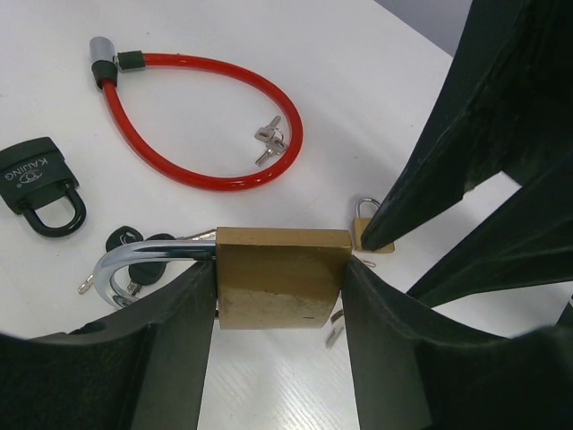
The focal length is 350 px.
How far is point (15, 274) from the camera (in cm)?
26.4
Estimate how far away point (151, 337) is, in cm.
7.3
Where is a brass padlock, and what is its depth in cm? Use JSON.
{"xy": [279, 275], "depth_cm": 13.5}
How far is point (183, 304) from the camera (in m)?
0.095
